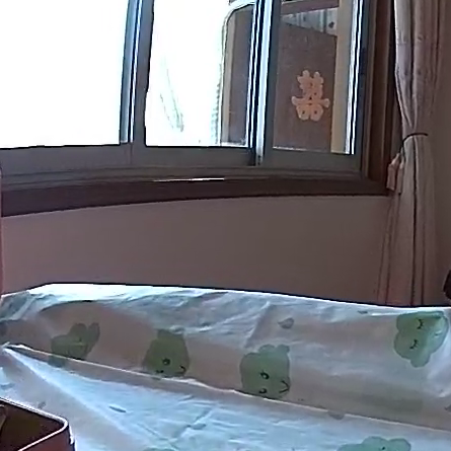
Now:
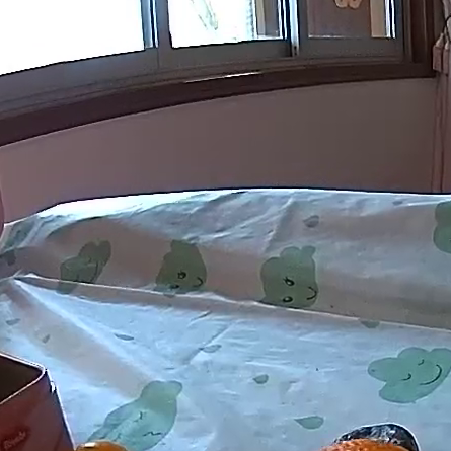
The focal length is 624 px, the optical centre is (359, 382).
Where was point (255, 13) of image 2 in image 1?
[221, 118]
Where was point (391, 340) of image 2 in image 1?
[355, 429]
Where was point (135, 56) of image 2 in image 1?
[110, 149]
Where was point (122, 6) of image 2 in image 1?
[103, 98]
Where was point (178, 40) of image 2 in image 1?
[151, 138]
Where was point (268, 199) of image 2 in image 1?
[247, 300]
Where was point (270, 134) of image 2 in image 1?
[228, 239]
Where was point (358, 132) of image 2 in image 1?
[311, 244]
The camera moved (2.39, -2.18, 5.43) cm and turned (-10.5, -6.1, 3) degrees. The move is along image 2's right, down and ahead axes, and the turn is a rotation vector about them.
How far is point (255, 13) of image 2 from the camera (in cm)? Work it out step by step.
In image 1: (221, 118)
Lens distortion: too large to triangulate
Depth by eye ≈ 163.4 cm
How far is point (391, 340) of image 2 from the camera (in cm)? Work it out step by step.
In image 1: (355, 429)
Lens distortion: small
With the camera's turn undone = (355, 429) rotated by (10.5, 6.1, -3) degrees = (421, 313)
Disparity in x = 421 - 391 = 30 px
Pixels from centre = 421 - 359 = 62 px
Depth = (focal length · move right - pixels from centre · move ahead) / disparity = (624 · 2.39 - 62 · 5.43) / 30 = (1491.36 - 336.66) / 30 = 1154.7 / 30 = 38.5 cm
